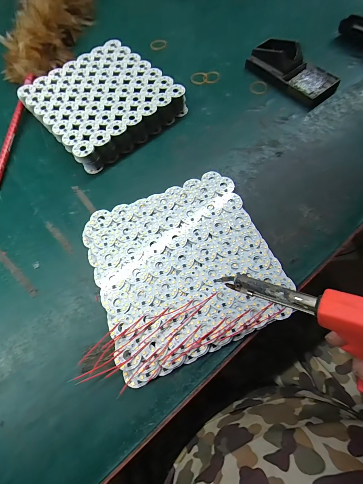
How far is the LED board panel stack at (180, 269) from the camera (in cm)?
34.4
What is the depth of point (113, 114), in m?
0.440
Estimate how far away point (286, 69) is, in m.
0.450
